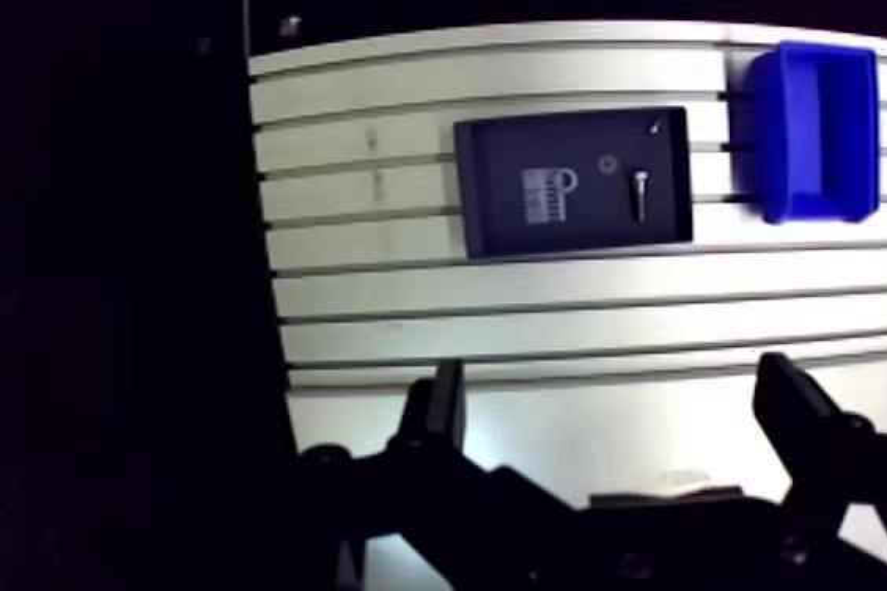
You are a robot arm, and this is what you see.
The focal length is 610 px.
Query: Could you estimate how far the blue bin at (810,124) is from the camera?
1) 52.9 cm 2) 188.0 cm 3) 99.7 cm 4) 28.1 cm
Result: 1
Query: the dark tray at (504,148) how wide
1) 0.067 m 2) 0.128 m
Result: 2
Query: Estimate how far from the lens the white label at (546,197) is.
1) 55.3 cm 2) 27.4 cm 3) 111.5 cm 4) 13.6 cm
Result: 1
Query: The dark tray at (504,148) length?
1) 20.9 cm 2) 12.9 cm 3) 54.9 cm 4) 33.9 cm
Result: 1
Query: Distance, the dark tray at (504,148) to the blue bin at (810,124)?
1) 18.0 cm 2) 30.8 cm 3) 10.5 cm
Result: 2
